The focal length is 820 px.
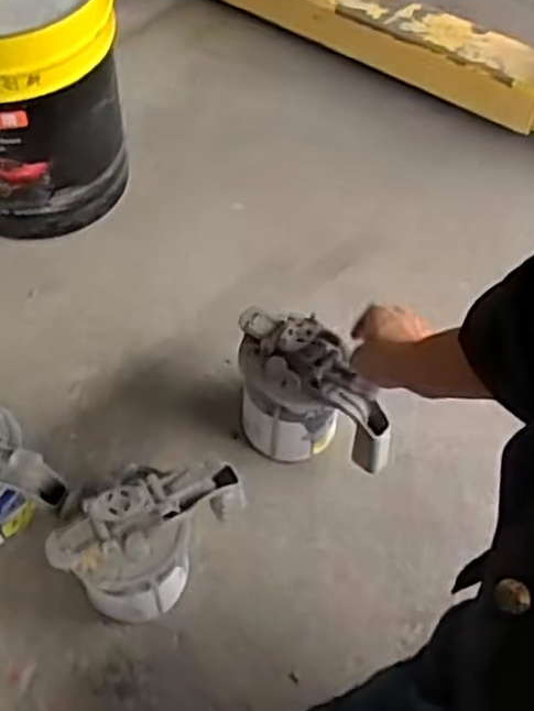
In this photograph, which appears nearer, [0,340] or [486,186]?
[0,340]

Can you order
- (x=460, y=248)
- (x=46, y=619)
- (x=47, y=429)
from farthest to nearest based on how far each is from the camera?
1. (x=460, y=248)
2. (x=47, y=429)
3. (x=46, y=619)

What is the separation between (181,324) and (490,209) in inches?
17.80

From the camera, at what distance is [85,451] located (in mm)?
938

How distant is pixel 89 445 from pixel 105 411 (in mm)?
48

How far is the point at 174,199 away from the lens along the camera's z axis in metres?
1.135

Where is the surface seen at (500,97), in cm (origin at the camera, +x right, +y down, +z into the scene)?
(32.9, -36.8, 117.0)

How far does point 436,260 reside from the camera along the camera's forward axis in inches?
43.62

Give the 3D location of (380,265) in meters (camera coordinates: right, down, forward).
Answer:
(0.150, -0.122, 1.109)

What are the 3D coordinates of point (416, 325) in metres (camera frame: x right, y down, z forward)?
(0.131, -0.028, 0.740)

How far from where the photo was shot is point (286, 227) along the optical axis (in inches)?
44.57

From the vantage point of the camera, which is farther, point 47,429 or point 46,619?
point 47,429

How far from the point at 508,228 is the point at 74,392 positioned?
606 millimetres

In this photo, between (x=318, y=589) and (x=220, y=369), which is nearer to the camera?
(x=318, y=589)

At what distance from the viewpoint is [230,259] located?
1.101 m

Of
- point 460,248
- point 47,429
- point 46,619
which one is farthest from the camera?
point 460,248

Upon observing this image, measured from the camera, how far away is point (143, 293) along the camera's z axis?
3.473 ft

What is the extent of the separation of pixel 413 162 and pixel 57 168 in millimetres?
511

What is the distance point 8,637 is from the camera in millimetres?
837

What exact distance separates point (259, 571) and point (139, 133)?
2.174 feet

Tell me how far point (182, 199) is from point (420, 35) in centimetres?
42.5

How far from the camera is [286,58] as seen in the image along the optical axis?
1.294m

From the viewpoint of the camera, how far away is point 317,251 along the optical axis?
3.675ft
